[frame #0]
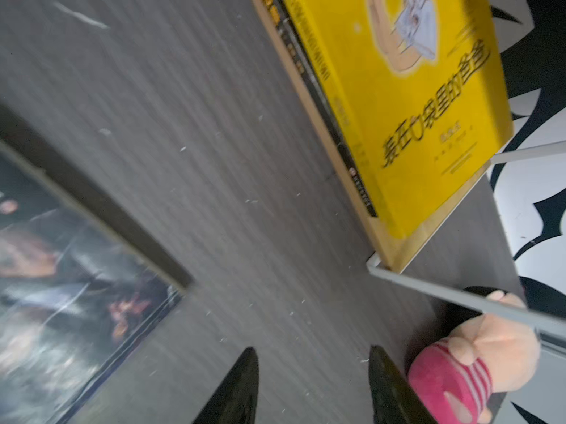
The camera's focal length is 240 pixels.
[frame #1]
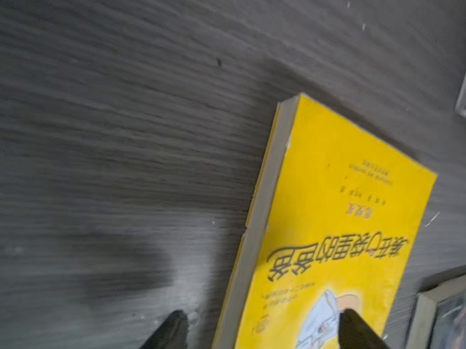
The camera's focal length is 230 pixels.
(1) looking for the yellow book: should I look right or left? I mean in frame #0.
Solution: right
